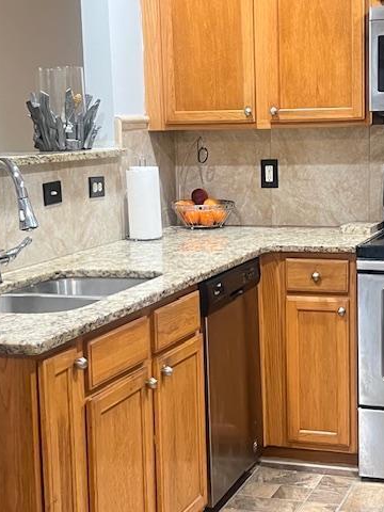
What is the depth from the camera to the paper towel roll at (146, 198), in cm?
364.3
